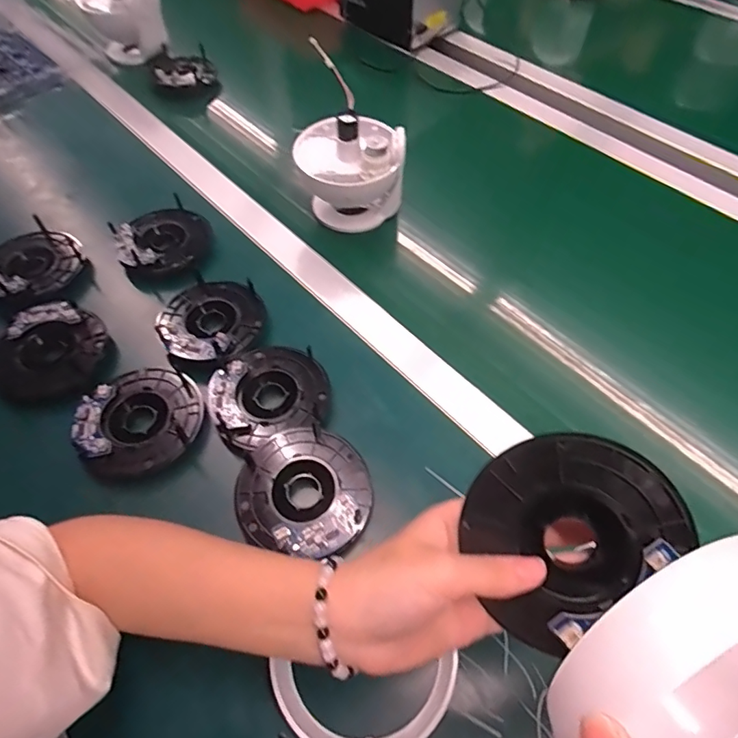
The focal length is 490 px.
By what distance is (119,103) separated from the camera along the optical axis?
82.0 centimetres

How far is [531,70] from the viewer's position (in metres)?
0.788

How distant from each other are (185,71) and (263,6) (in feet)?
1.600

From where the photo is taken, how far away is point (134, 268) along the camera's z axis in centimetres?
51.8

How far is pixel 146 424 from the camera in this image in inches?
16.85

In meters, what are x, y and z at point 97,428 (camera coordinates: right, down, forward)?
(-0.225, 0.049, 0.409)

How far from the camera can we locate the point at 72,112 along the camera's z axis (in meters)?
0.699

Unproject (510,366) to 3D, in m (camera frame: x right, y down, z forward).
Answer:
(0.199, -0.003, 0.696)

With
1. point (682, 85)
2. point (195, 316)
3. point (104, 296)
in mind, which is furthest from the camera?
point (682, 85)

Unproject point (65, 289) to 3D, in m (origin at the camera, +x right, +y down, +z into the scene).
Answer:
(-0.314, -0.083, 0.511)

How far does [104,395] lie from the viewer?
1.386 feet

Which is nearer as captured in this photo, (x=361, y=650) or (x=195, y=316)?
(x=361, y=650)

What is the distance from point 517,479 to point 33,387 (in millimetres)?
416

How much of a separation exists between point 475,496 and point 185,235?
447mm

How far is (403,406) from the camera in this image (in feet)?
1.463

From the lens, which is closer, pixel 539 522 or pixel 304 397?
pixel 539 522

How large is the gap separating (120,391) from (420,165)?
0.717 metres

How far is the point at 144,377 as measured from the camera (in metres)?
0.443

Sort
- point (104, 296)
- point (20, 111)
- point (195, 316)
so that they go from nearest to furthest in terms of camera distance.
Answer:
point (195, 316) → point (104, 296) → point (20, 111)

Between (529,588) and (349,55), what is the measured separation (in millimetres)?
949

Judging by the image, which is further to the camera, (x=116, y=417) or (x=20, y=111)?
(x=20, y=111)

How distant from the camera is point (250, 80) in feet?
4.113

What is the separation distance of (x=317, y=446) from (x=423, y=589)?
203mm
